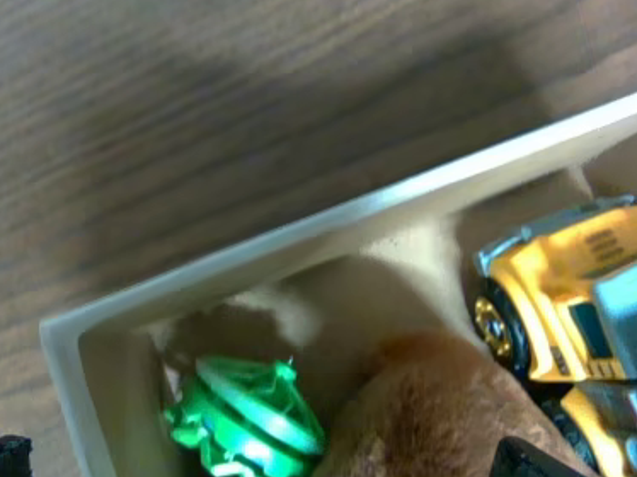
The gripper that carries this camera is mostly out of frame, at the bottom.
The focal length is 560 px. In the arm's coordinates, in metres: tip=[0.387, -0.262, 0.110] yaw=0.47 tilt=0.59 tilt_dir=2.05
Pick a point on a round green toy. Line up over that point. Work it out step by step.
Round green toy: pixel (242, 418)
Spot straight below the gripper: (251, 420)
Gap right in the image ≈ -0.003 m
Gap up in the image ≈ 0.000 m
Image right, in the arm's axes = (cos(yaw), sin(yaw)) = (cos(0.47), sin(0.47)) = (0.892, 0.453)
Image up, in the arm's axes = (-sin(yaw), cos(yaw)) = (-0.453, 0.892)
Move = gap right × image right + gap up × image up = -0.003 × (0.892, 0.453) + 0.000 × (-0.453, 0.892) = (-0.003, -0.001) m
New position = tip + move = (0.387, -0.262) + (-0.003, -0.001) = (0.384, -0.263) m
Distance to move = √((-0.003)² + (-0.001)²) = 0.003 m
Already lined up (within 0.02 m)? 0.003 < 0.02, so yes
